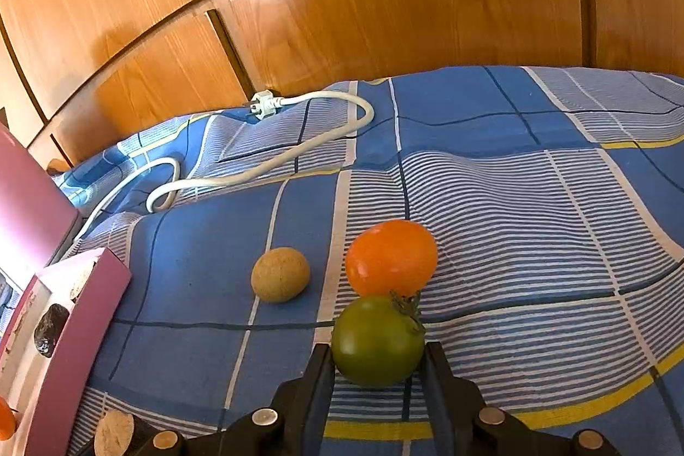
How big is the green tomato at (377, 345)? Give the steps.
True span ≈ 3.1 cm
Opposite edges: (342, 311), (408, 376)
Span in the image = √((408 − 342)² + (376 − 311)²) = 93 px
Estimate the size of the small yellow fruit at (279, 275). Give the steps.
True span ≈ 2.4 cm
Opposite edges: (267, 251), (291, 298)
Span in the image = √((291 − 267)² + (298 − 251)²) = 53 px
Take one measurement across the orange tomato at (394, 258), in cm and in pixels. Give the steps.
True span ≈ 3.7 cm
Opposite edges: (345, 258), (437, 258)
Span in the image = 437 − 345 = 92 px
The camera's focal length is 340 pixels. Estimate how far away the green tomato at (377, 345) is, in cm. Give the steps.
Distance = focal length × true span / span in the image = 340 × 3.1 / 93 = 11.3 cm
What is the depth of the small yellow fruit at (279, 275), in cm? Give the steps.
Distance = focal length × true span / span in the image = 340 × 2.4 / 53 = 15.4 cm
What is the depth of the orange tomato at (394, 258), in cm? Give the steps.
Distance = focal length × true span / span in the image = 340 × 3.7 / 92 = 13.7 cm
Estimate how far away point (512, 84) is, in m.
0.244
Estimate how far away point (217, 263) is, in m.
0.182
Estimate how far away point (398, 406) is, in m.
0.114
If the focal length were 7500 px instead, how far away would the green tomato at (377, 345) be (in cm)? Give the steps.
Distance = focal length × true span / span in the image = 7500 × 3.1 / 93 = 250.0 cm
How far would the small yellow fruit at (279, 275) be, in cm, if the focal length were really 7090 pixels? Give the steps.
Distance = focal length × true span / span in the image = 7090 × 2.4 / 53 = 321.1 cm
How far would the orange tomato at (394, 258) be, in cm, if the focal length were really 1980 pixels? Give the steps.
Distance = focal length × true span / span in the image = 1980 × 3.7 / 92 = 79.6 cm
